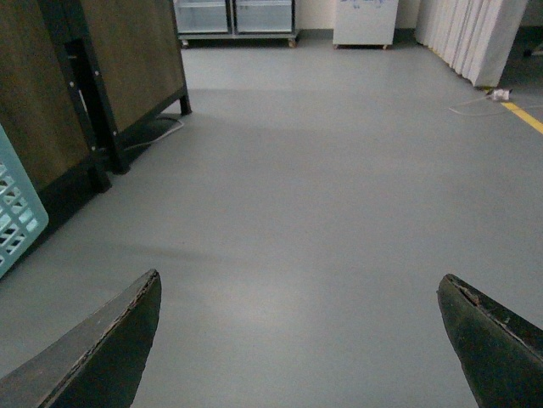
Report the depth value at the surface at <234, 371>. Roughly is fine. ~61 cm.
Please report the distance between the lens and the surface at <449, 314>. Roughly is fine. ~9 cm.
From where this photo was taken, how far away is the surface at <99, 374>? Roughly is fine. ~7 cm.
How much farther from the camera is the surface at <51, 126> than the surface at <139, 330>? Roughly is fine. ~81 cm.
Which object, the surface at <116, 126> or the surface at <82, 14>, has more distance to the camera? The surface at <116, 126>.
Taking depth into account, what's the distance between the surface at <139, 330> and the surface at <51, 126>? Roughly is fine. ~101 cm.
